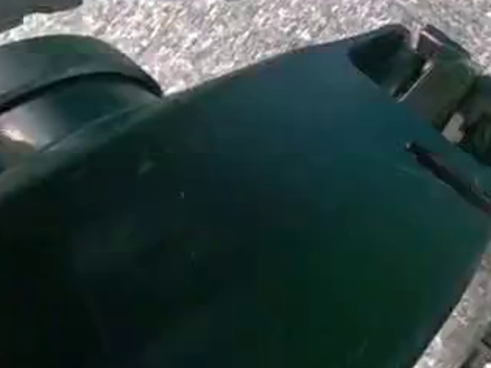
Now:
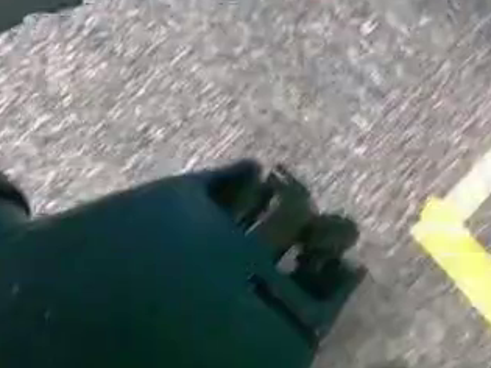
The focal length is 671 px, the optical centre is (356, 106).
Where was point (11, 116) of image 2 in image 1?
[166, 35]
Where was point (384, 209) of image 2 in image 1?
out of view
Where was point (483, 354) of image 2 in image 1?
out of view
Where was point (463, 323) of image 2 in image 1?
out of view
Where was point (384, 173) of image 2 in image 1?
out of view
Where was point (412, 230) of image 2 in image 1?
out of view
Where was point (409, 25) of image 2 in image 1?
out of view
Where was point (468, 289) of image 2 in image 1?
out of view
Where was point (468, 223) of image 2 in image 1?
out of view
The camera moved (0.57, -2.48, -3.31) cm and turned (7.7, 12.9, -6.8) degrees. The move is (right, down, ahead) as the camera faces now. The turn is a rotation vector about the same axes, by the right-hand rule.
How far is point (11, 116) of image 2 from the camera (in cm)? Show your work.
In image 1: (166, 35)
Lens distortion: small
With the camera's turn undone = (166, 35) rotated by (-7.7, -12.9, 6.8) degrees = (-3, 90)
Disparity in y = 90 − 116 = -26 px
Pixels from centre = 90 − 106 = -16 px
Depth = (focal length × move down − pixels from centre × move ahead) ÷ disparity = (671 × (-2.48) − (-16) × (-3.31)) ÷ (-26) = (-1664.08 − 52.96) ÷ (-26) = -1717.04 ÷ (-26) = 66.0 cm
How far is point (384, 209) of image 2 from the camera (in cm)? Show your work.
In image 1: out of view, so can't triangulate
Estimated depth ≈ 63.1 cm
